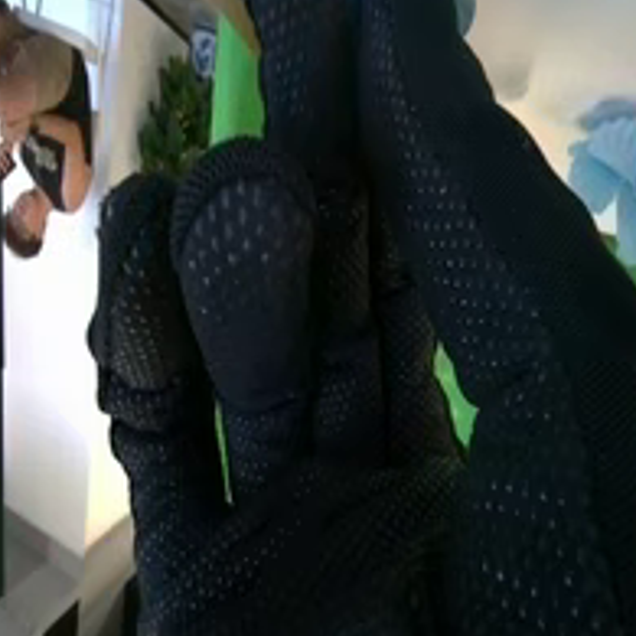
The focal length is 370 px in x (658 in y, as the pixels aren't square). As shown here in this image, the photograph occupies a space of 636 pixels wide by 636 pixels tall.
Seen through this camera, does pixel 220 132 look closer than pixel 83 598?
Yes

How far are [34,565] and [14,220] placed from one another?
1.445 m

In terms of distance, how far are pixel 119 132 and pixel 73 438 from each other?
125.5 cm

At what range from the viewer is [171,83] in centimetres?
276.4

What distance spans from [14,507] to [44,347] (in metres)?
0.722

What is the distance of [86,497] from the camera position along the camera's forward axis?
8.668 feet

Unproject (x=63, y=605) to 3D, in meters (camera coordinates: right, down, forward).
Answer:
(-1.787, 1.134, 2.612)

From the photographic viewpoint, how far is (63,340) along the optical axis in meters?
2.588

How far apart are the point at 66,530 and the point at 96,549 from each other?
0.227 meters

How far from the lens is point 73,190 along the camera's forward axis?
2234 mm

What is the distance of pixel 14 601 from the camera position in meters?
2.515

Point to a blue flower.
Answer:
[621,164]

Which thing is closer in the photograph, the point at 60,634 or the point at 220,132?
the point at 220,132

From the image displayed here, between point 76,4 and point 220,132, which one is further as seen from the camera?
point 76,4

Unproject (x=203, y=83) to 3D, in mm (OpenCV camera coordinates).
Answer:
(-860, -997, 2765)

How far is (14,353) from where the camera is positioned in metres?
2.646

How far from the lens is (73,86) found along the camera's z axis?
2.117 meters

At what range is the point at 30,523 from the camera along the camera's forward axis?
106.07 inches
